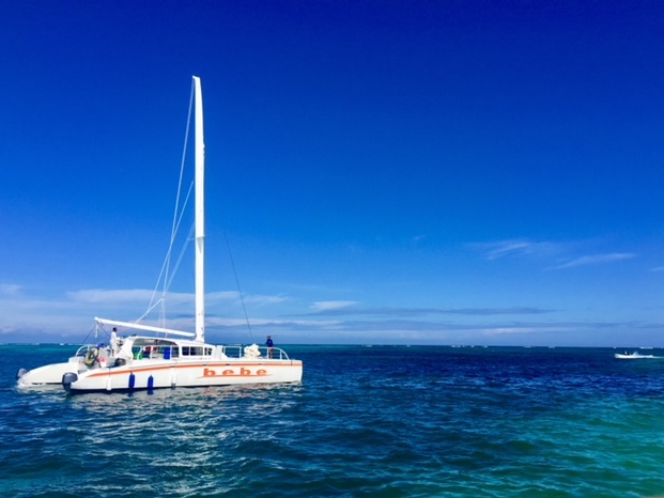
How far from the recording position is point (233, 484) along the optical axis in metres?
12.5

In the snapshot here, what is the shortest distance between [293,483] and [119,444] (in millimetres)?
7812

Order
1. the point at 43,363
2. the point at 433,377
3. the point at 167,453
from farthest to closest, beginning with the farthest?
the point at 43,363, the point at 433,377, the point at 167,453

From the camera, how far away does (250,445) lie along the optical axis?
1684cm

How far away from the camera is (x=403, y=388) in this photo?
3648cm

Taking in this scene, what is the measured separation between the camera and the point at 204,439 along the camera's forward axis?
17.5 meters

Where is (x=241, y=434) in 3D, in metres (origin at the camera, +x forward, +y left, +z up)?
(18.62, 3.75, -7.66)

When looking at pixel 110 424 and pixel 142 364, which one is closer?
pixel 110 424

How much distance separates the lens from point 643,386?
40537 mm

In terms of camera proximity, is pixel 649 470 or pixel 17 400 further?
pixel 17 400

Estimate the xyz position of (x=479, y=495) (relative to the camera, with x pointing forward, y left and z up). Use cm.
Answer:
(1176, -382, -640)

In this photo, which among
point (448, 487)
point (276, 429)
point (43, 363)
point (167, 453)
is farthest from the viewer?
point (43, 363)

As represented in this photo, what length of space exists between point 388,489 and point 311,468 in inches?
114

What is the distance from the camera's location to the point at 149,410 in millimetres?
23275

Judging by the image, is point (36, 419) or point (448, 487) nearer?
point (448, 487)

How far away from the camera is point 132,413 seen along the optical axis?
22.7m

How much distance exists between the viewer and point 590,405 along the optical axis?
27908mm

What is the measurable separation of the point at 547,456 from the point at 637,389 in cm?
2877

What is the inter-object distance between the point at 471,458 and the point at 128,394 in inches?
865

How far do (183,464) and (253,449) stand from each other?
111 inches

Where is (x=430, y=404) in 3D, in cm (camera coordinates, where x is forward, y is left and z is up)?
(2739, -594, -942)

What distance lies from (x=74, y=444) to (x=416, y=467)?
1240 cm

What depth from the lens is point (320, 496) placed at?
11.7 m
